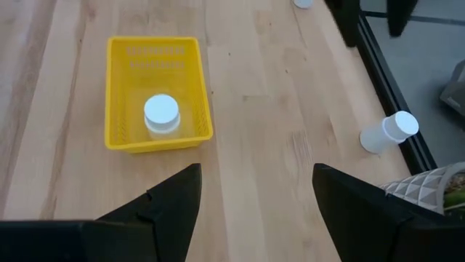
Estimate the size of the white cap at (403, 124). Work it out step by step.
Physical size ≈ 4.2 cm
Edge pixels: (387, 133), (415, 118)
Apparent size = sqrt((415 - 387)^2 + (133 - 118)^2) = 32 px
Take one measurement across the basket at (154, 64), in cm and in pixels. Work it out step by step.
Physical size ≈ 11.1 cm
Edge pixels: (106, 94), (206, 94)
Apparent size = 206 - 106 = 100 px
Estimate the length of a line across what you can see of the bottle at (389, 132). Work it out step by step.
Physical size ≈ 3.8 cm
Edge pixels: (382, 119), (395, 144)
Apparent size = sqrt((395 - 382)^2 + (144 - 119)^2) = 28 px
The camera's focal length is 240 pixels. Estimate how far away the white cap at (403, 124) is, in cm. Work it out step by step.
Distance = focal length * physical size / apparent size = 240 * 4.2 / 32 = 31.5 cm
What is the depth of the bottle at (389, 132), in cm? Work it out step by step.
Distance = focal length * physical size / apparent size = 240 * 3.8 / 28 = 32.6 cm
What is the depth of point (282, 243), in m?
0.288
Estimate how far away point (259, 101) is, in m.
0.368
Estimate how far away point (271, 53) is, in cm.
41.4
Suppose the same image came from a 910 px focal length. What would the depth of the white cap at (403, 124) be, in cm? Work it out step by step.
Distance = focal length * physical size / apparent size = 910 * 4.2 / 32 = 119.4 cm
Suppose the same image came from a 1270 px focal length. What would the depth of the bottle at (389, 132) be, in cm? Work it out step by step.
Distance = focal length * physical size / apparent size = 1270 * 3.8 / 28 = 172.4 cm
